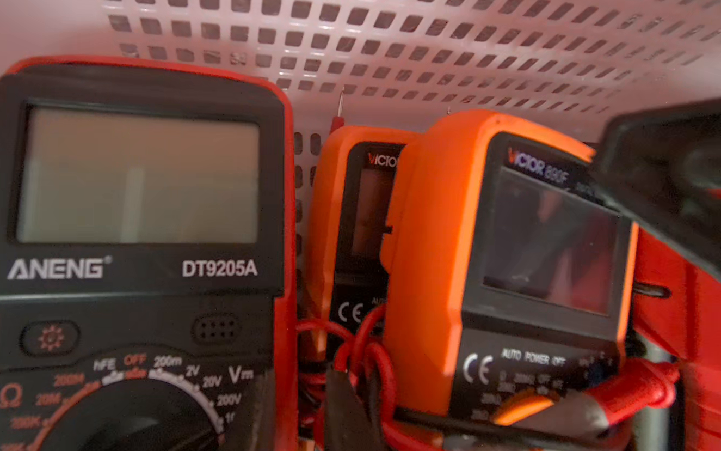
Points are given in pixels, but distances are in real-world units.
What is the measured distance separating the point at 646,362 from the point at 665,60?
119 millimetres

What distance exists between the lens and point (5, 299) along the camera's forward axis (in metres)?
0.077

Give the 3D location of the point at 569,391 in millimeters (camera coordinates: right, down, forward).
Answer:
(55, 41, 117)

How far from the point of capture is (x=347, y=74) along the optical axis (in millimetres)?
157

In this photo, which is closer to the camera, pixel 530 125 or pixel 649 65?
pixel 530 125

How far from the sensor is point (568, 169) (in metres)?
0.119

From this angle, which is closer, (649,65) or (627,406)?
(627,406)

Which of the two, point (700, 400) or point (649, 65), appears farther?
point (649, 65)

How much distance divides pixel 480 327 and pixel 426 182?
0.038 meters

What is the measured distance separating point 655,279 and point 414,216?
0.082 meters

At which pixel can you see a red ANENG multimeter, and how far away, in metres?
[125,255], 0.088 metres

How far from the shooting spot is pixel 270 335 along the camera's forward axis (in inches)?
4.02

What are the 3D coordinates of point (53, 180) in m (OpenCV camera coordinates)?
(-0.079, -0.010, 0.082)

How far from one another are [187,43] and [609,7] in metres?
0.153

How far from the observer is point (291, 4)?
11.8cm

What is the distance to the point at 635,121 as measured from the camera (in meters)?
0.084

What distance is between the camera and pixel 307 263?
129mm

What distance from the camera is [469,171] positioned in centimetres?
10.5
